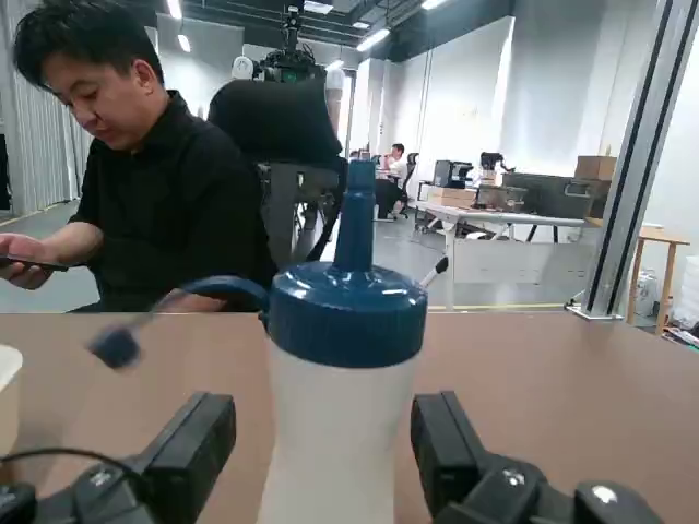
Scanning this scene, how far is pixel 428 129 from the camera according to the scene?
5.92 metres

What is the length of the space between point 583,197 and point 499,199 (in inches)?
18.25

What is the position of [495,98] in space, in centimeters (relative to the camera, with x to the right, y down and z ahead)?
(173.9, -205.2, 513.5)

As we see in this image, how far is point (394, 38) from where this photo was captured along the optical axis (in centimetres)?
554.9

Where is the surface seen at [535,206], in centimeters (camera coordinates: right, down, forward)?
(105.6, -34.5, 243.4)

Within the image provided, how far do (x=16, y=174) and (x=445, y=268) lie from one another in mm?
4443

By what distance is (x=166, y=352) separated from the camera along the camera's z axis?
40.5 cm

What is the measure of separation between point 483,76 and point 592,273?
5316mm

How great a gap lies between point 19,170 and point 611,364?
5363 millimetres

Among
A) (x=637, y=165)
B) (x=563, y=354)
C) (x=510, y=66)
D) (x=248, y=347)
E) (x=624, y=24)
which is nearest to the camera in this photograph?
(x=248, y=347)

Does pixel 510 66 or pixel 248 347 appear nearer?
pixel 248 347

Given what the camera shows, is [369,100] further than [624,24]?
Yes

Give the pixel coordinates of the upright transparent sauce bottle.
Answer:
(340, 415)

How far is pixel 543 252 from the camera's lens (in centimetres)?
242.5

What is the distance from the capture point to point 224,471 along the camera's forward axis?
0.26 metres

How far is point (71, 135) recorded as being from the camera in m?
5.43

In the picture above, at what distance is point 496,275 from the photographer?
7.802 feet

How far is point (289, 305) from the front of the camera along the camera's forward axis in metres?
0.12
